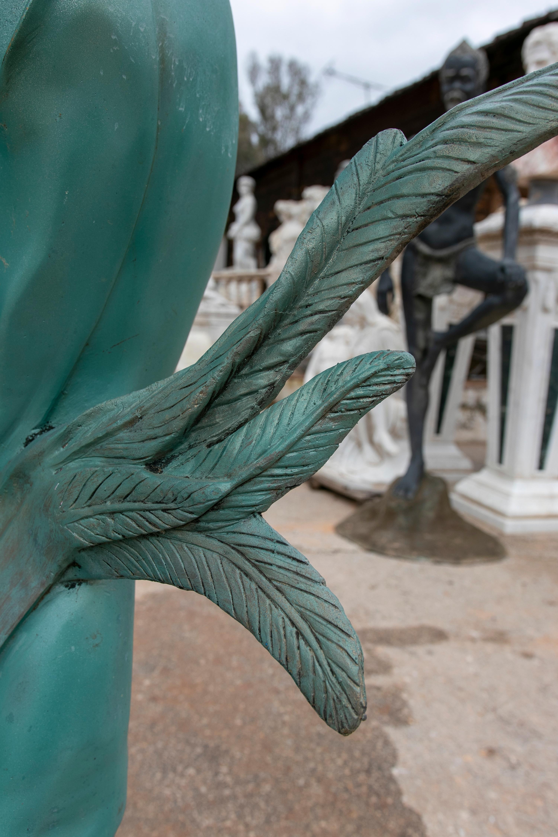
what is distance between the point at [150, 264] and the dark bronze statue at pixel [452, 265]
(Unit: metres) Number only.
1.98
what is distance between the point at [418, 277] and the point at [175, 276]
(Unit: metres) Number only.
1.94
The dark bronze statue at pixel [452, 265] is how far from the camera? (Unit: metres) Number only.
3.10
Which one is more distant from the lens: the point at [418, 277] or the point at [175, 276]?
point at [418, 277]
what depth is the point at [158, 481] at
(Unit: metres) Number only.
1.26
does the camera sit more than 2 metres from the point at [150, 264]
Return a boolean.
False
